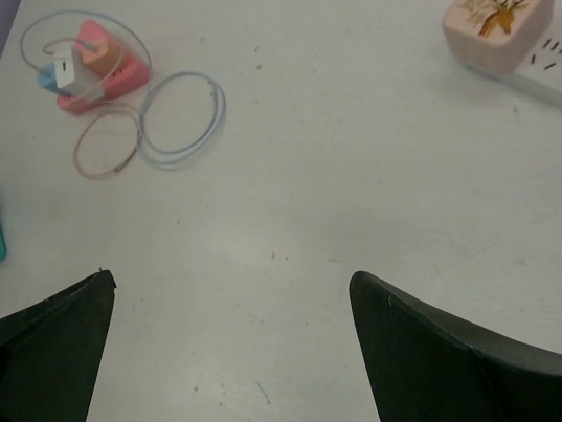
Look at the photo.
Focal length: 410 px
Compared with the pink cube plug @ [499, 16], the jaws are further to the left in the image.
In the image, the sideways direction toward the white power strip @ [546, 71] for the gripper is right.
